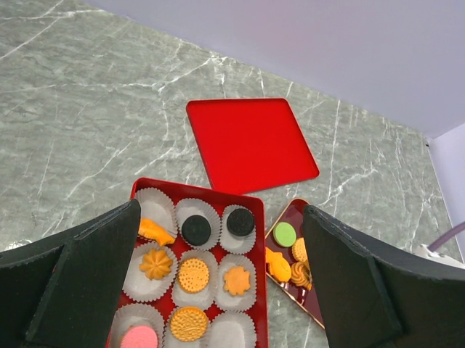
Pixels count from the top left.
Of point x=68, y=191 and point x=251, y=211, point x=251, y=211 is higher.
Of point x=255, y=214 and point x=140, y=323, point x=140, y=323 is lower.
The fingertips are 29.9 centimetres off the countertop.
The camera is 43.2 centimetres above the countertop.
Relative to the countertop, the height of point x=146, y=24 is 0.0 centimetres.
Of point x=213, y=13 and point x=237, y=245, point x=213, y=13 is higher.
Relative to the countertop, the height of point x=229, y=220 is 1.7 centimetres.
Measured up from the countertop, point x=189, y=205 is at 1.6 centimetres.
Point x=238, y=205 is 2.6 centimetres above the countertop.
